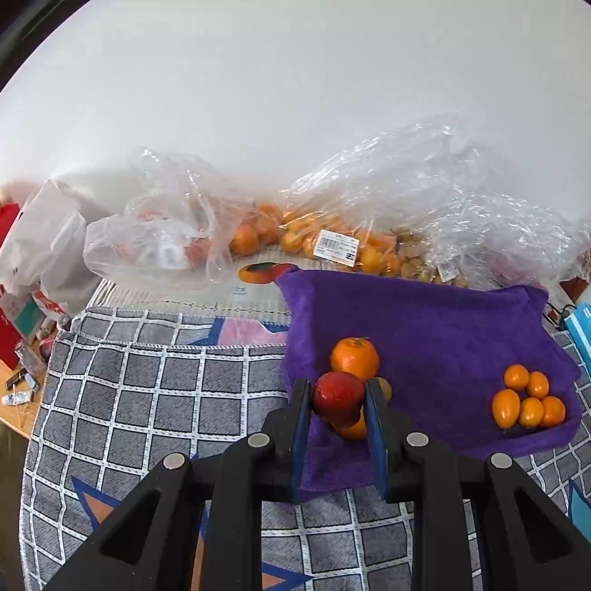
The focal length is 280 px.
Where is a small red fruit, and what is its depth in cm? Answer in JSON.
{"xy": [337, 401], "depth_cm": 10.6}
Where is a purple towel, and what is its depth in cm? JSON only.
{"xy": [445, 343], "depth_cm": 30.9}
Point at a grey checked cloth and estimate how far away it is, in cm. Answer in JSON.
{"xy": [125, 401], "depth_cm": 19.2}
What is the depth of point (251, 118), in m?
0.306
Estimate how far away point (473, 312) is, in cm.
34.8
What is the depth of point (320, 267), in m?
0.362
